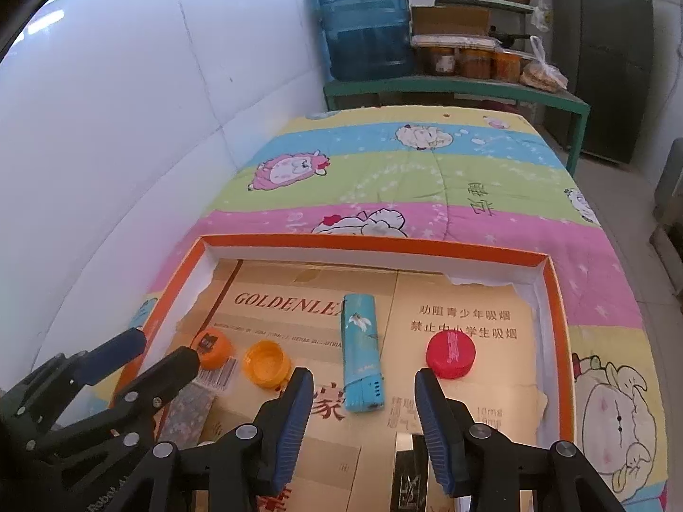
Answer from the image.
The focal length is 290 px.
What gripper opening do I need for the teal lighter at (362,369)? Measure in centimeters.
~2.1 cm

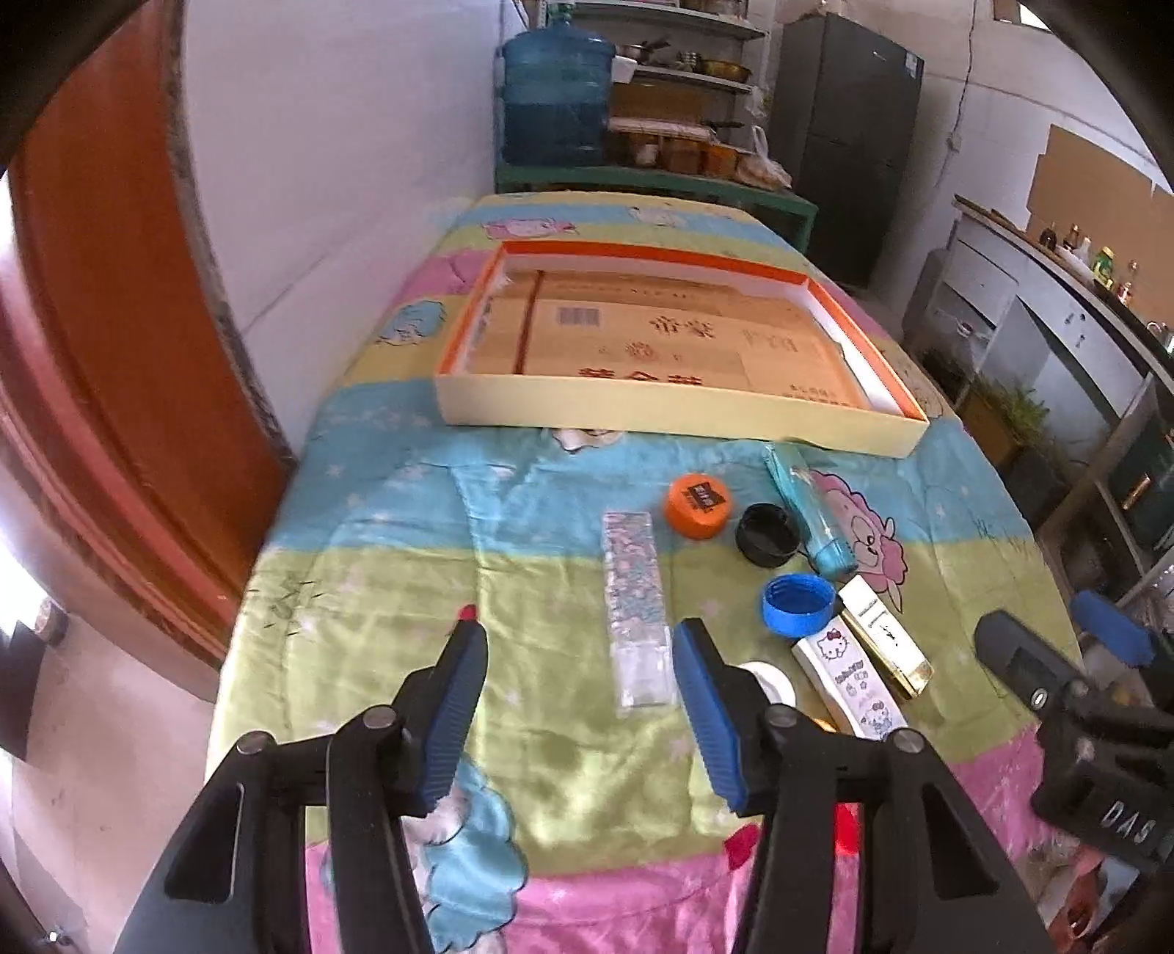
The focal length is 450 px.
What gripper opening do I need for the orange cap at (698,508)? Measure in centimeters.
~2.9 cm

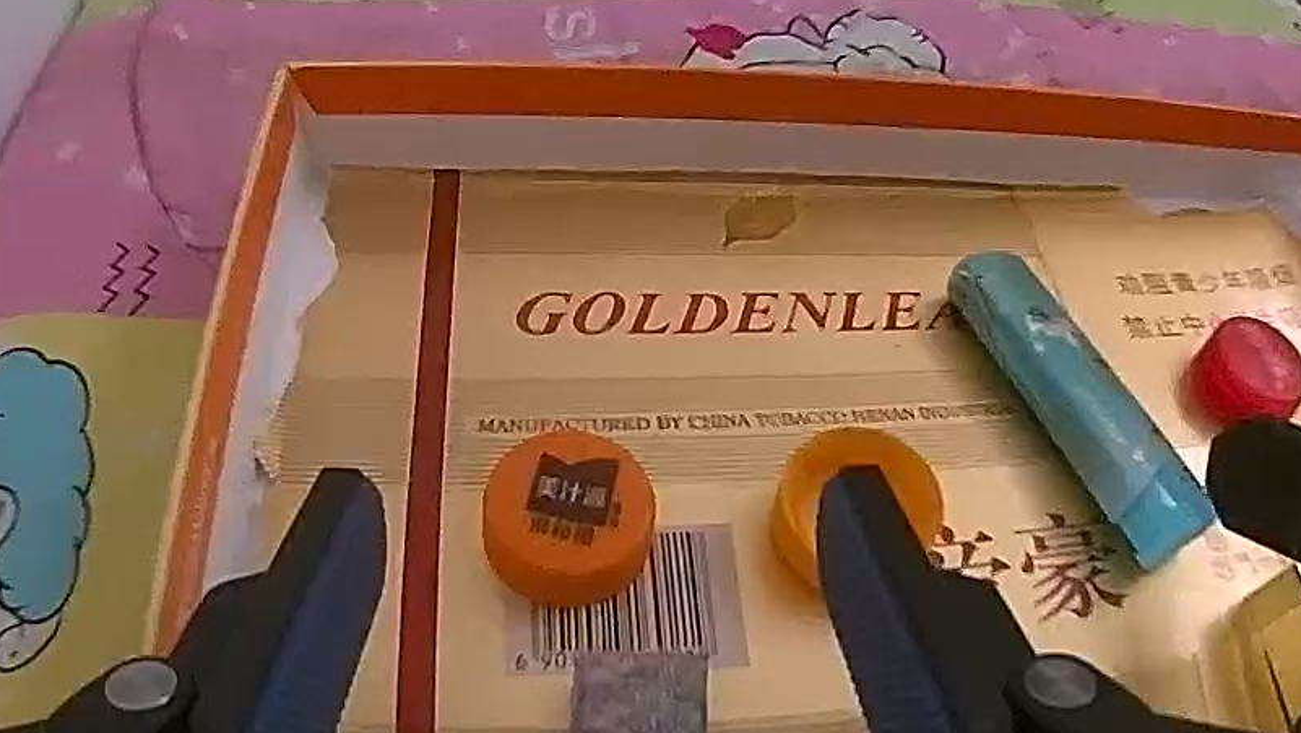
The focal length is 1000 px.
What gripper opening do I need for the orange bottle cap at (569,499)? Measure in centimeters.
~2.9 cm

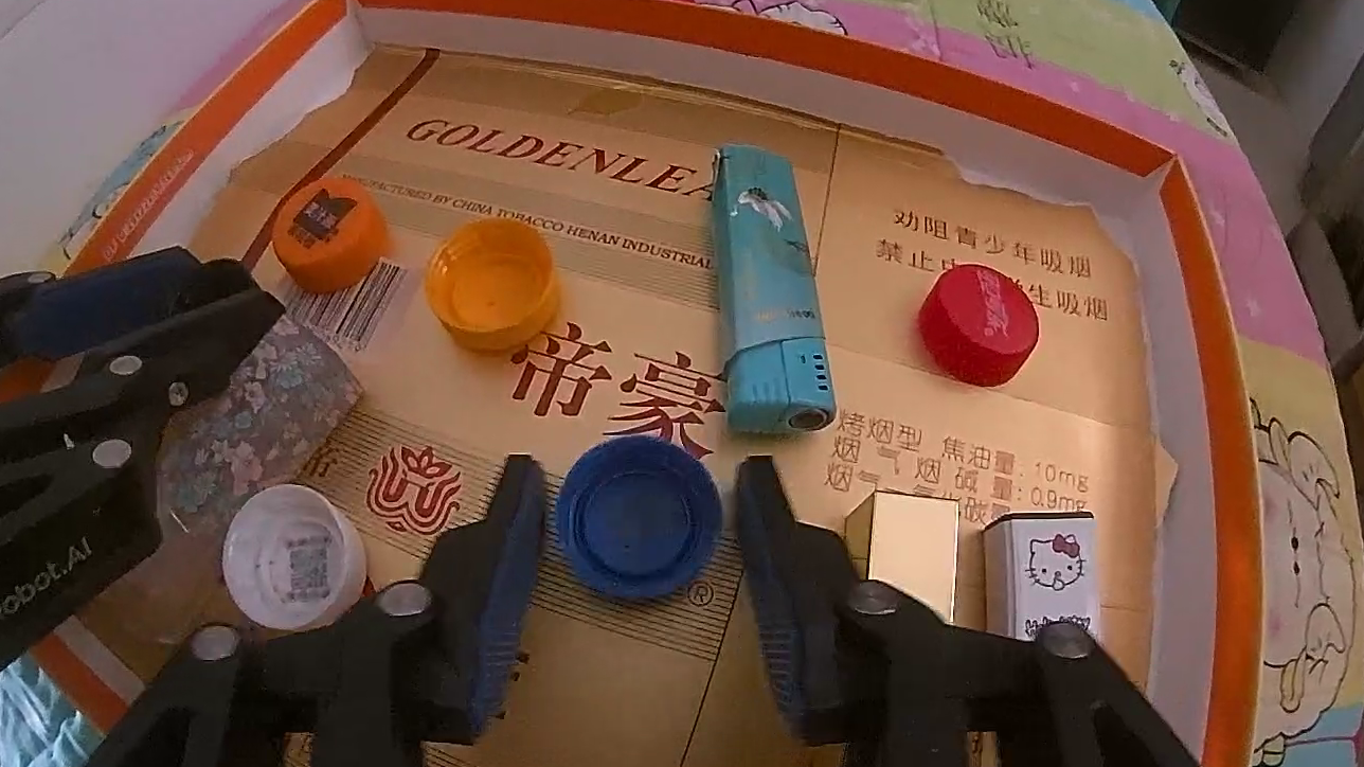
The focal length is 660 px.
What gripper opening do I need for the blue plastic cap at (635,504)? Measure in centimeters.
~3.0 cm

